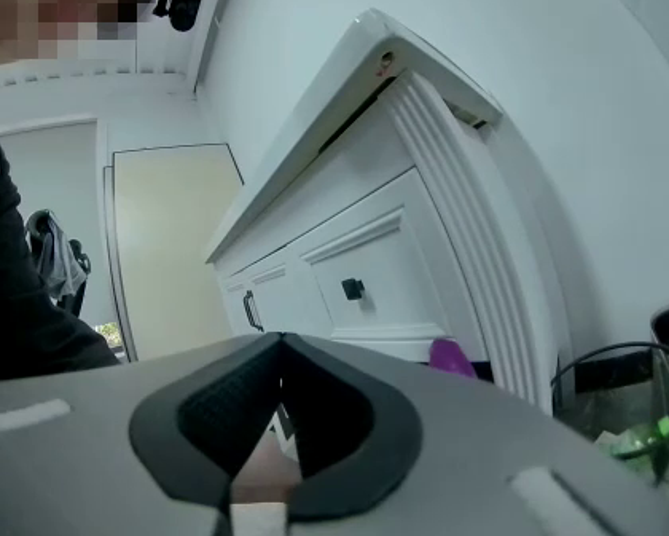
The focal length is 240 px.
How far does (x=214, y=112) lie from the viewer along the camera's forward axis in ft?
5.768

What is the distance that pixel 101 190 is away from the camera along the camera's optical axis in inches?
49.89

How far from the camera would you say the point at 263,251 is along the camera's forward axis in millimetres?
572

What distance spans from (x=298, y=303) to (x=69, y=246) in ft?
3.832

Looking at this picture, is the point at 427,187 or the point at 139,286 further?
the point at 139,286

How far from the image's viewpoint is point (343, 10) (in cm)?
61.3

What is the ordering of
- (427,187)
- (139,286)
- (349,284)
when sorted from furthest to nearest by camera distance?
(139,286), (349,284), (427,187)

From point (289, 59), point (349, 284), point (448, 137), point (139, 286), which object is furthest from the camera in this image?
point (139, 286)

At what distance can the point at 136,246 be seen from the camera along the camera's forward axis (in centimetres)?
115.6

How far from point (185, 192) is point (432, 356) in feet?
5.615

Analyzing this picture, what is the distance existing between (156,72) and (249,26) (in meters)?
1.524

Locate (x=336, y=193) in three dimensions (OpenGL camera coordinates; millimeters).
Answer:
(5, 108, -341)

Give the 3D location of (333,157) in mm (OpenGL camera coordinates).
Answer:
(2, 158, -322)

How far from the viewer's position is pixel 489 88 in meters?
0.468

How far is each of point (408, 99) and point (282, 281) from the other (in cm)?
43.2

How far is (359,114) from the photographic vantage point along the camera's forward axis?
26.8cm

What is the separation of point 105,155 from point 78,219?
614 millimetres

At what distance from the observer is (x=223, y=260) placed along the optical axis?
86.7 cm

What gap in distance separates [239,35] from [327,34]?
1.035 meters

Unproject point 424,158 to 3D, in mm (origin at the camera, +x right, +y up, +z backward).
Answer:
(98, 111, -233)

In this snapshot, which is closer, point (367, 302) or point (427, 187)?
point (427, 187)

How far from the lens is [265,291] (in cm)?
63.2
